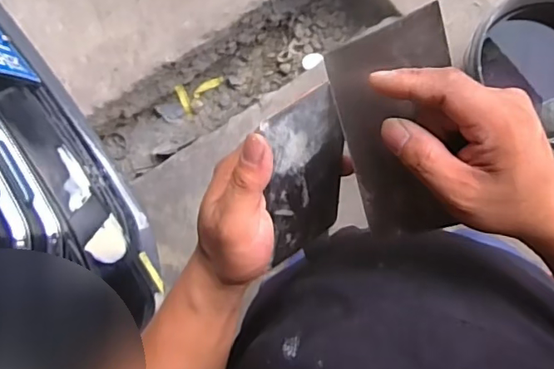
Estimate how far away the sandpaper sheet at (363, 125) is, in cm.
32.7
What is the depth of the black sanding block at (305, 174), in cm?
35.7
